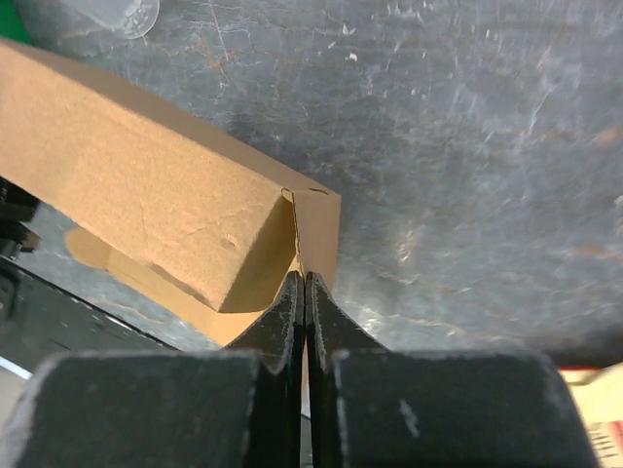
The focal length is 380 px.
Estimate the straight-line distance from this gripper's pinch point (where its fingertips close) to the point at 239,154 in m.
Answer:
0.062

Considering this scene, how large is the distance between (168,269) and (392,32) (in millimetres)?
308

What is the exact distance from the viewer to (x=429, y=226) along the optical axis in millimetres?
358

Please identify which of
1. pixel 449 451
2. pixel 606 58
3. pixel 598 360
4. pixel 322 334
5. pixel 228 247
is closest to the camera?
pixel 449 451

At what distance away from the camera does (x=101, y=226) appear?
14.5 centimetres

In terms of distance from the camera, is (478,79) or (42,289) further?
(42,289)

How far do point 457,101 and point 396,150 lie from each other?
67 mm

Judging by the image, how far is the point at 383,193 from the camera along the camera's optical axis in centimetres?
36.2

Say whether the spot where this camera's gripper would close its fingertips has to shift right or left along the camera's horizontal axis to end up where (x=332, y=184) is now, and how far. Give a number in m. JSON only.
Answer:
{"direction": "right", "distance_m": 0.024}

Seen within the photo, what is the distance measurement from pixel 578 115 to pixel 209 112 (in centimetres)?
33.7

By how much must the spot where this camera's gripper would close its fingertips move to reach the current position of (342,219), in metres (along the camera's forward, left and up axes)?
(0.223, -0.034, 0.033)

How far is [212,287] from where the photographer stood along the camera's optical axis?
0.446ft

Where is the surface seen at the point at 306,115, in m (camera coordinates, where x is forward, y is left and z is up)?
(0.365, 0.004, 0.114)

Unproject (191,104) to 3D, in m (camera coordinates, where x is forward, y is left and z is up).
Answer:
(0.383, 0.120, 0.131)

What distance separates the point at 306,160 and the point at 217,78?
12.0cm

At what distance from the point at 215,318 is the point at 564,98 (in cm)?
35.7

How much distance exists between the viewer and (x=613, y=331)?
342 millimetres

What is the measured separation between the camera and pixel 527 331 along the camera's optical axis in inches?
13.98

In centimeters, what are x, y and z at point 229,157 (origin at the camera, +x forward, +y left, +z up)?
(14.4, 3.0, 2.9)

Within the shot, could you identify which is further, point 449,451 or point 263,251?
point 263,251

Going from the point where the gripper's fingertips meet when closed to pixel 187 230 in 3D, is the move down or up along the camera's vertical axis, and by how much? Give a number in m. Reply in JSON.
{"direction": "up", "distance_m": 0.020}

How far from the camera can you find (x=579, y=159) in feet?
1.077

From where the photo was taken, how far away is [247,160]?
0.527ft

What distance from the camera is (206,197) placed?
0.455 feet

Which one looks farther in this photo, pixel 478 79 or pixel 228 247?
pixel 478 79

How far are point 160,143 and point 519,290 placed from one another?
338 mm

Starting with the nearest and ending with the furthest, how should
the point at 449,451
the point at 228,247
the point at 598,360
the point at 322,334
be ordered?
1. the point at 449,451
2. the point at 322,334
3. the point at 228,247
4. the point at 598,360
